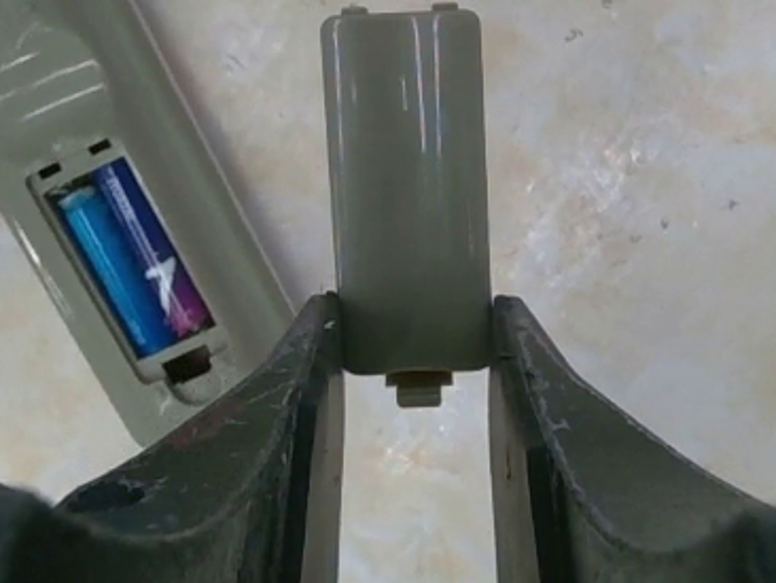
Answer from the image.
* **gripper opening for the small grey battery cover near x=399, y=56:** 2 cm
* **the small grey battery cover near x=399, y=56 length:** 6 cm
* **the small grey battery cover near x=399, y=56 depth from viewpoint:** 13 cm
